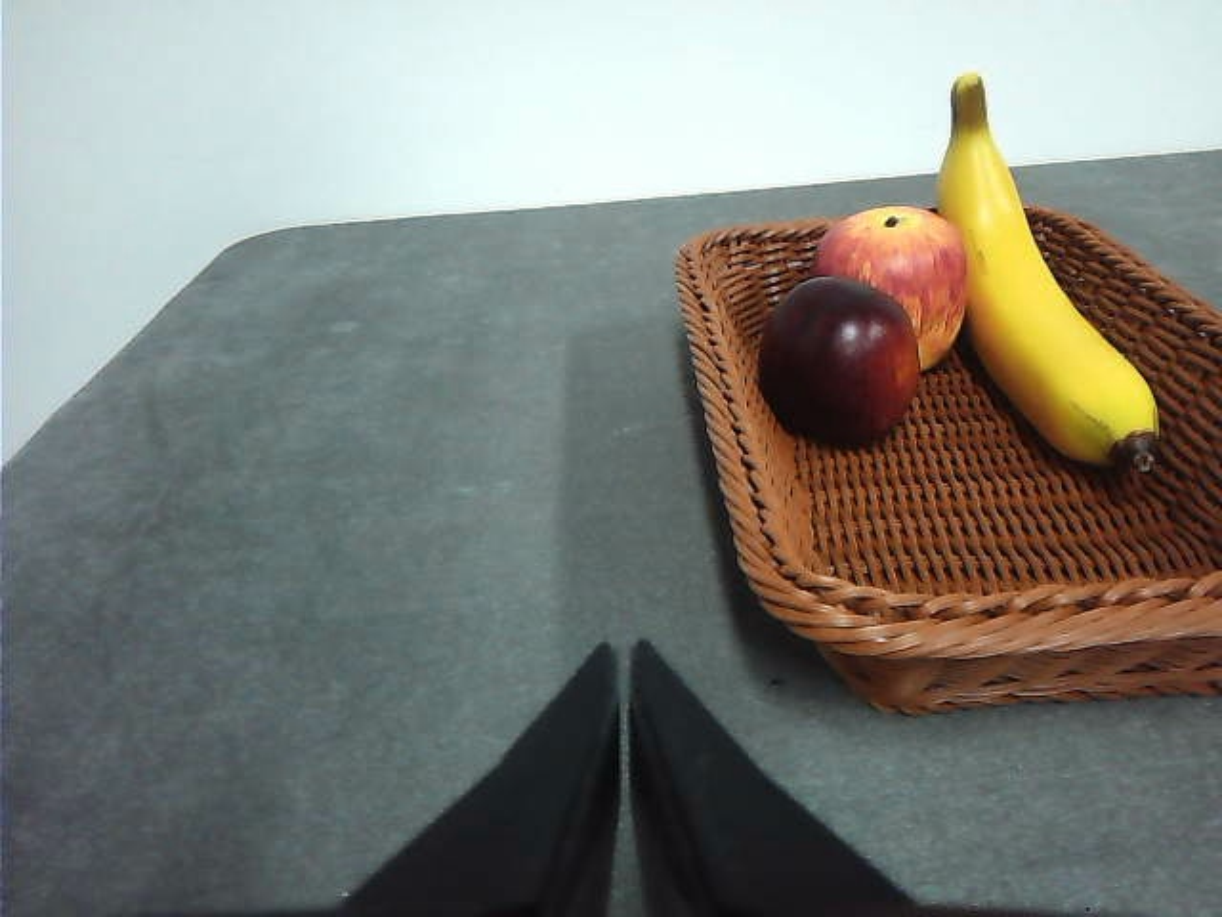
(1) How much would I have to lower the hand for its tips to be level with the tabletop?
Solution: 0.116 metres
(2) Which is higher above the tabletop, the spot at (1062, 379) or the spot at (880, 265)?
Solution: the spot at (880, 265)
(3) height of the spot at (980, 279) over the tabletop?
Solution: 0.057 metres
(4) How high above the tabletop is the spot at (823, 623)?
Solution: 0.060 metres
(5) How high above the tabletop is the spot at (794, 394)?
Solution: 0.038 metres
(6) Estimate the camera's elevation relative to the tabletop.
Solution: 0.208 metres
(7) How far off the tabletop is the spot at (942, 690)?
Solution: 0.019 metres
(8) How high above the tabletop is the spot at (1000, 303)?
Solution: 0.051 metres
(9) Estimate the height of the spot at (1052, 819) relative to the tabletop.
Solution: 0.000 metres
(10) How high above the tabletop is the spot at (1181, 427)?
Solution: 0.031 metres
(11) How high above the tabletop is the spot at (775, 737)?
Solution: 0.000 metres
